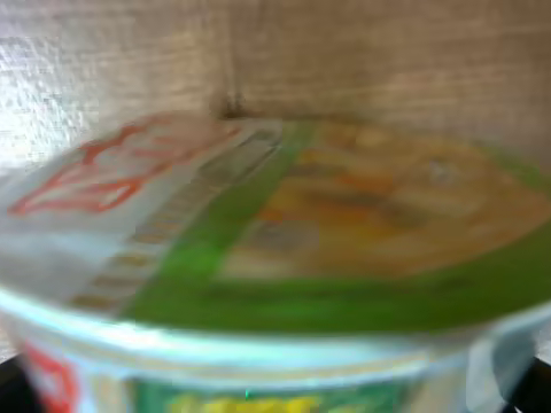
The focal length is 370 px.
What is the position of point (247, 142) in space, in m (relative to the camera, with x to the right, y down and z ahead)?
(-0.008, -0.019, 0.114)

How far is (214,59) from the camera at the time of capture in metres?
0.109

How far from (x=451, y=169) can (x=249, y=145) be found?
0.204 feet

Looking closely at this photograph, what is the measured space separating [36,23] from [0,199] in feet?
0.181

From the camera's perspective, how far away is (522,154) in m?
0.112

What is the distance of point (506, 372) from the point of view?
0.075m

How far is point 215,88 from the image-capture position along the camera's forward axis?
112mm

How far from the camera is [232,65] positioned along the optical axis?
4.32 inches

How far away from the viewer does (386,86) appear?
10.9 cm

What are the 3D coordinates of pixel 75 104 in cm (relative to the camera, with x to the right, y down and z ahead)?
(-6.2, -3.1, 11.4)

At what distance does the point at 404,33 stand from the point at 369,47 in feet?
0.035

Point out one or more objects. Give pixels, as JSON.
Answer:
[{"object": "cup", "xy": [282, 230]}]

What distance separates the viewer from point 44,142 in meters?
0.118

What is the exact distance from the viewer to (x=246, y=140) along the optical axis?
0.114m

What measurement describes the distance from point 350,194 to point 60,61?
0.096 meters
